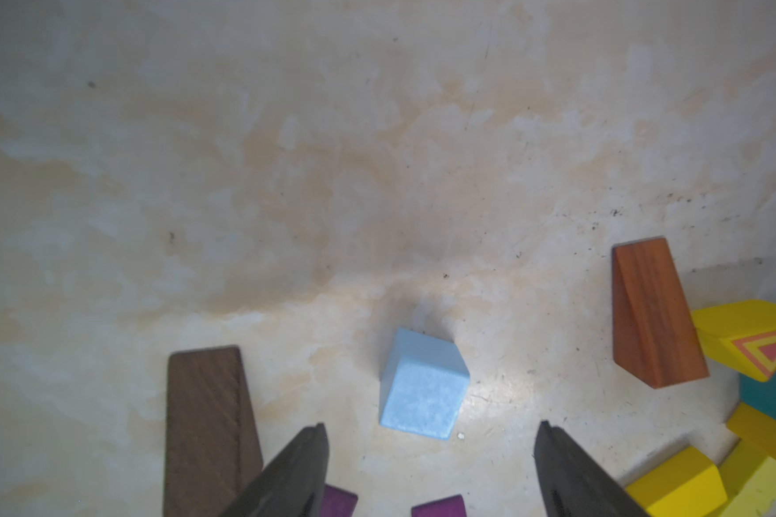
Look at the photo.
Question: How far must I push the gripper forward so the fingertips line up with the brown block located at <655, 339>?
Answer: ~48 millimetres

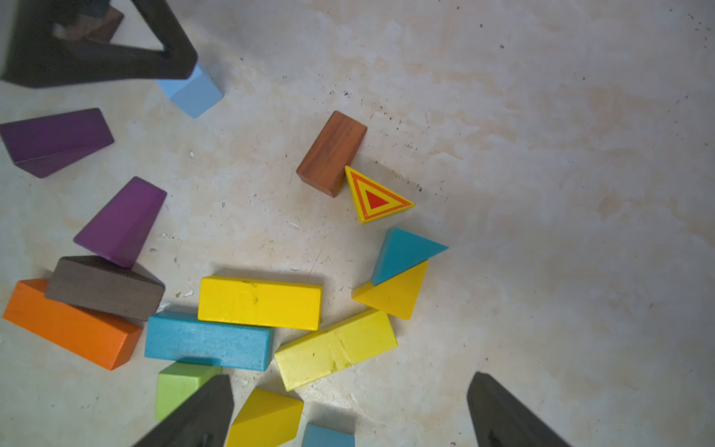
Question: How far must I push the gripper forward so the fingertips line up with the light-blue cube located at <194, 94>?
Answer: ~146 millimetres

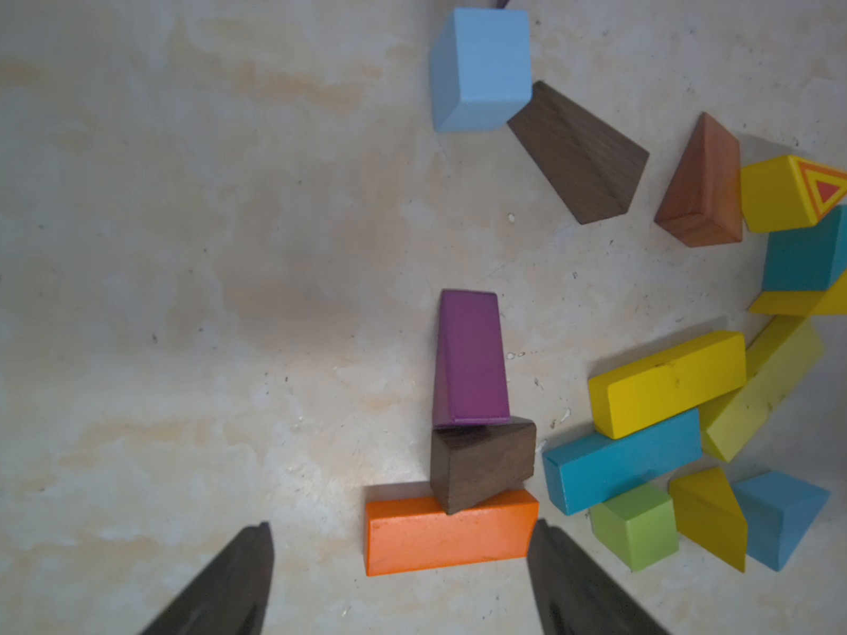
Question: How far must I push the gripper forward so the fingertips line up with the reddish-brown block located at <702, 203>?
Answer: ~115 millimetres

